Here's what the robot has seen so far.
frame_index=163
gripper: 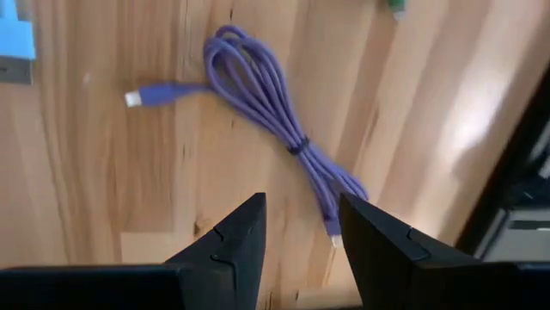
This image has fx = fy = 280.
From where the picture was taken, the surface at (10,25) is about 12.0 cm away.
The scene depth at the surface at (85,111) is 14.6 cm.
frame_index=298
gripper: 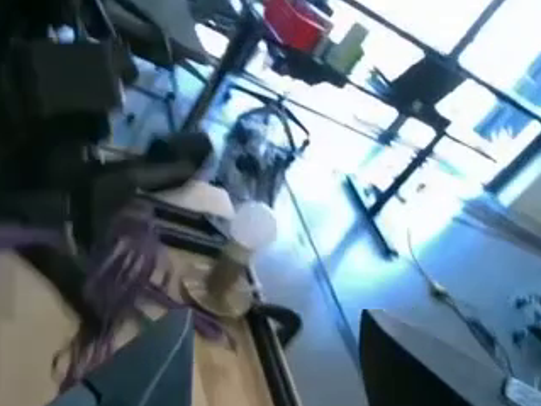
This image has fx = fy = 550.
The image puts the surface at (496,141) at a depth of 520.4 cm.
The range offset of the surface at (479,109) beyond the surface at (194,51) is 400.2 cm.
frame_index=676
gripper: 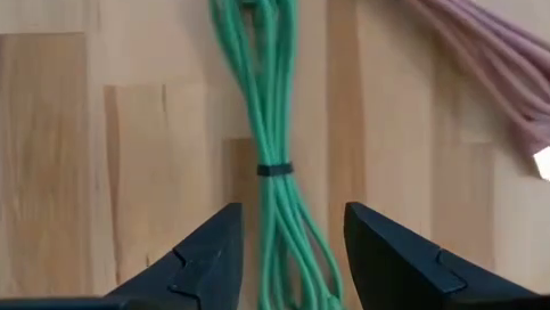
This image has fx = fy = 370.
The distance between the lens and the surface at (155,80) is 15.0 cm.
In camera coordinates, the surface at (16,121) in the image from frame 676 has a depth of 14.7 cm.
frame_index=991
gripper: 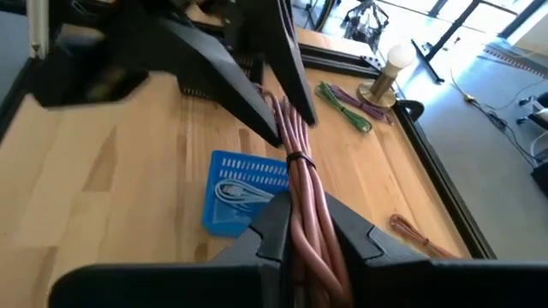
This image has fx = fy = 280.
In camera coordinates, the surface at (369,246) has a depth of 6.3 cm.
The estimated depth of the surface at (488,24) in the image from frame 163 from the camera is 17.7 cm.
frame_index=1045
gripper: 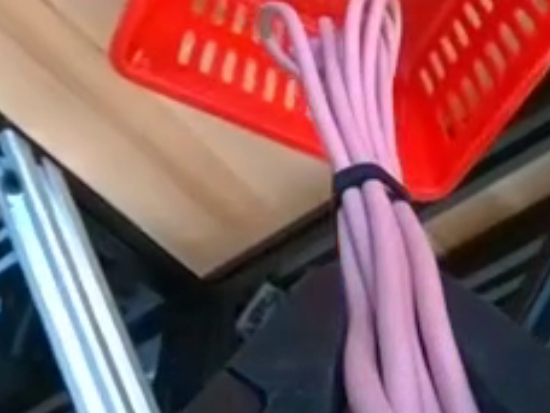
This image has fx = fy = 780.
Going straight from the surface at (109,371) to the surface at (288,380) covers 23.3 cm.
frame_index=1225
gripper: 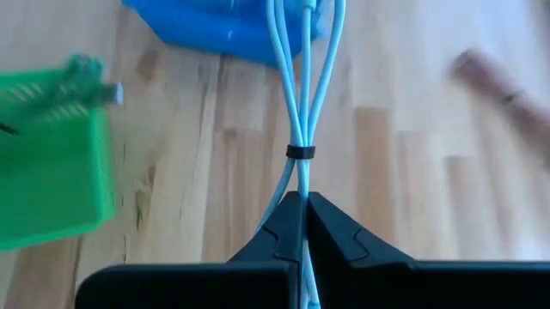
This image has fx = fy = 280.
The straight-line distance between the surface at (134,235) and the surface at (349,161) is 19.4 cm.
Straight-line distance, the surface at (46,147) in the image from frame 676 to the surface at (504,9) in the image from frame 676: 20.0 cm.
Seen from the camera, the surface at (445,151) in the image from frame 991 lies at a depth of 228.9 cm.
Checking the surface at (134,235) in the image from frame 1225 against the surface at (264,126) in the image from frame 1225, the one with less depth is the surface at (134,235) in the image from frame 1225.
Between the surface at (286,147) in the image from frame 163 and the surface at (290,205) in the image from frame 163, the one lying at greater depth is the surface at (290,205) in the image from frame 163.
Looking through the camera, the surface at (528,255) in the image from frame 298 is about 488.1 cm away.
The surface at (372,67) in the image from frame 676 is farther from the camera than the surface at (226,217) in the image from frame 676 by 6.2 cm.
